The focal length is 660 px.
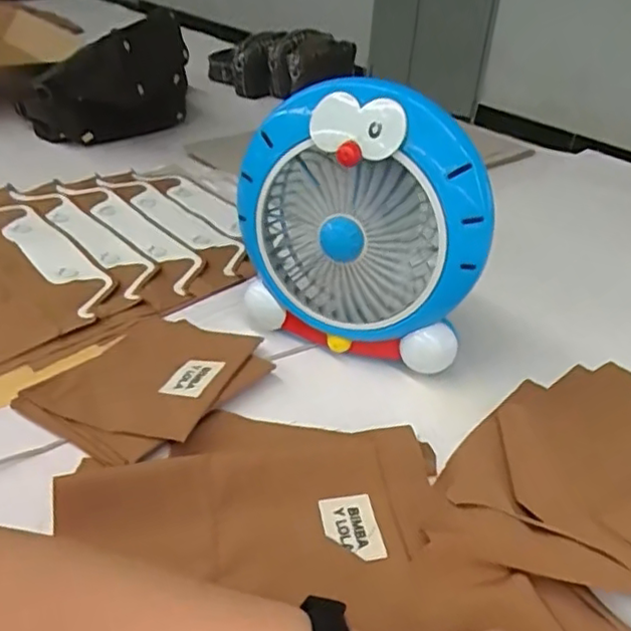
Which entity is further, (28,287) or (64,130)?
(64,130)

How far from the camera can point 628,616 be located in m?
0.432

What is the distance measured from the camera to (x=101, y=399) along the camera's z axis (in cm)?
59.0

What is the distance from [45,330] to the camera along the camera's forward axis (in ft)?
2.311

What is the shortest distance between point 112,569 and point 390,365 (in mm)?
415

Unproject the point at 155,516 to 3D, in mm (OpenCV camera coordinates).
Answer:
(-119, 150, 493)

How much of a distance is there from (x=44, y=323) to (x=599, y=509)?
56.6 centimetres

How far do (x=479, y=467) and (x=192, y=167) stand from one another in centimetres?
80.1

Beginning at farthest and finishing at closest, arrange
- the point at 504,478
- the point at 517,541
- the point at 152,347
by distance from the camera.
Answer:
the point at 152,347 > the point at 504,478 > the point at 517,541

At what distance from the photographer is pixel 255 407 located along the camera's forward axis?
0.607 m

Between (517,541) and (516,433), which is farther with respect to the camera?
(516,433)

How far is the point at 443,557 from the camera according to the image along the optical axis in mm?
482

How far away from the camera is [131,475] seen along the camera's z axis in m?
0.508

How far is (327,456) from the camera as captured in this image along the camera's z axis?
1.792 ft

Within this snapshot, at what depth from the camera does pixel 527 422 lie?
616 mm

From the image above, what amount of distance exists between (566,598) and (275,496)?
21.5 centimetres

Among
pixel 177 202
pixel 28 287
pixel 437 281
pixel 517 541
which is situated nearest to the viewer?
pixel 517 541

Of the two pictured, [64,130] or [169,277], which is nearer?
[169,277]

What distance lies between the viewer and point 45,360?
2.263 feet

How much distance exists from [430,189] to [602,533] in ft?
1.026

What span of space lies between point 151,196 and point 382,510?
2.296 feet

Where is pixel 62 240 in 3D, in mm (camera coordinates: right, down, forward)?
(-333, -99, 874)

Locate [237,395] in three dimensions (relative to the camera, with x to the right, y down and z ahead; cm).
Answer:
(-7.2, 7.4, 61.3)
